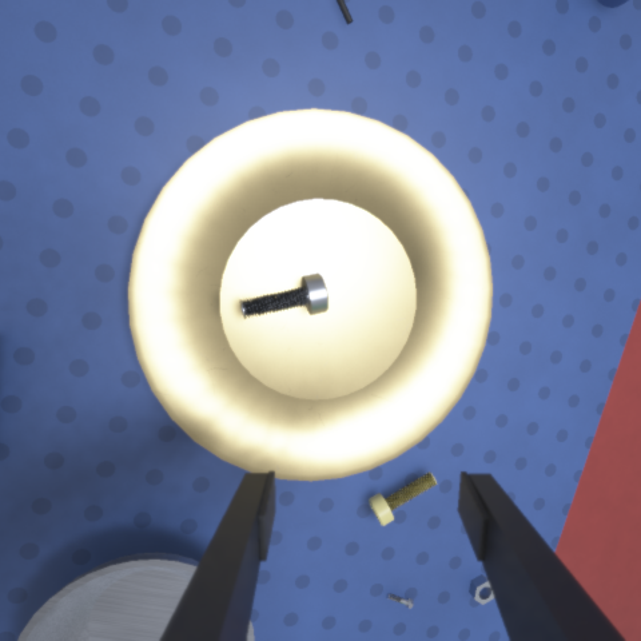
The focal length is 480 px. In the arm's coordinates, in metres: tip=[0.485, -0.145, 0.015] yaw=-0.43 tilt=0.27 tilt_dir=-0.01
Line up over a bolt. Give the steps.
Bolt: at (293, 298)
Where the gripper would land: (301, 390)
Offset right in the image ≈ -0.006 m
Offset up in the image ≈ 0.047 m
Image right, in the arm's axes = (cos(yaw), sin(yaw)) = (cos(-0.43), sin(-0.43)) = (0.909, -0.417)
Image up, in the arm's axes = (-sin(yaw), cos(yaw)) = (0.417, 0.909)
Move = offset right × image right + offset up × image up = -0.006 × (0.909, -0.417) + 0.047 × (0.417, 0.909) = (0.014, 0.045) m
Target = tip + move = (0.485, -0.145) + (0.014, 0.045) = (0.499, -0.100) m
Distance to move = √(0.014² + 0.045²) = 0.047 m
Lined up before moving (within 0.02 m)? 0.047 ≥ 0.02, so no
